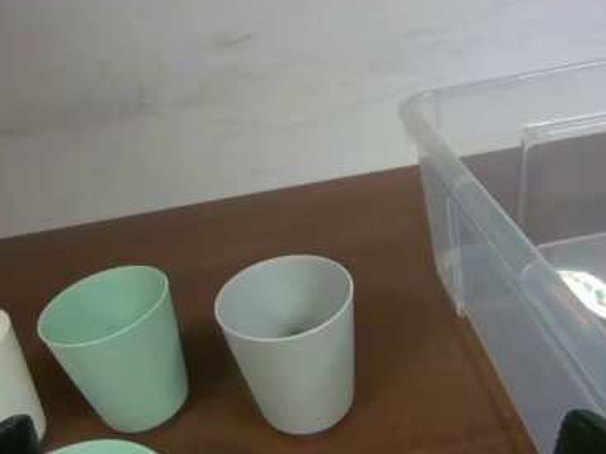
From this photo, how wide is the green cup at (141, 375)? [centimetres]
About 6.6cm.

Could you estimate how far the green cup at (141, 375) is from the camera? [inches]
About 12.1in.

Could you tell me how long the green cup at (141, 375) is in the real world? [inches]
About 3.9in.

